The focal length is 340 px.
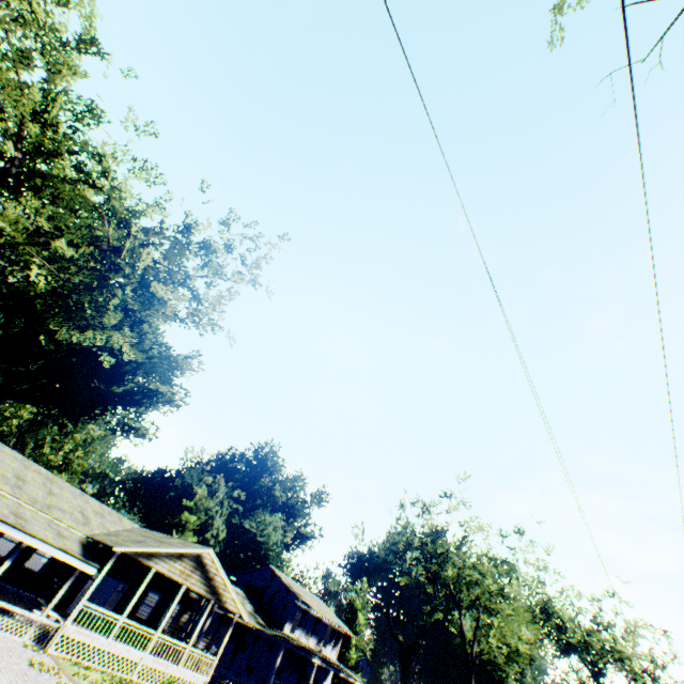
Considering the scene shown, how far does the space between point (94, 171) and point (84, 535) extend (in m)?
21.0

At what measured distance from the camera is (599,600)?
152ft

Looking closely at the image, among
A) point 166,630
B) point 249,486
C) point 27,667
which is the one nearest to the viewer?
point 27,667

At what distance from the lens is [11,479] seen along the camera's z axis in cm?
2005

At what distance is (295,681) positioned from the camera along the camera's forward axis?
34812 mm

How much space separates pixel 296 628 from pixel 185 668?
761 inches

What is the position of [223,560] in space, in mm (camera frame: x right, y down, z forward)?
(-17708, 32772, 51281)

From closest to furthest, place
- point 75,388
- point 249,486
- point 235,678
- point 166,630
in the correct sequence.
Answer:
point 166,630
point 235,678
point 75,388
point 249,486

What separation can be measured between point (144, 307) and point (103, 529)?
18.4 metres

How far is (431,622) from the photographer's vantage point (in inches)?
2840

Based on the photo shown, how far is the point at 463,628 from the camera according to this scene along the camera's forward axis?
3344cm

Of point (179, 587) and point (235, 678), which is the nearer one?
point (179, 587)

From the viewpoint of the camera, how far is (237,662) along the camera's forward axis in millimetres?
30578

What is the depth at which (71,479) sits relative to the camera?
68.6m

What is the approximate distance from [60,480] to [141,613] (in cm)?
1337

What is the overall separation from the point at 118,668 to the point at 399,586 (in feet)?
246

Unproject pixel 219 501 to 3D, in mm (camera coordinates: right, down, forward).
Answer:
(-18819, 24571, 52594)

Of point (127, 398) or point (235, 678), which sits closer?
point (235, 678)

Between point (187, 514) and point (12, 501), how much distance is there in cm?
2858

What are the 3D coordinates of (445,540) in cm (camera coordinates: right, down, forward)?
(1073, 2063, 3559)

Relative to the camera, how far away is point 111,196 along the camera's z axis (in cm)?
1557

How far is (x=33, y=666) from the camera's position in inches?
538

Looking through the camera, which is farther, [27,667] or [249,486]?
[249,486]
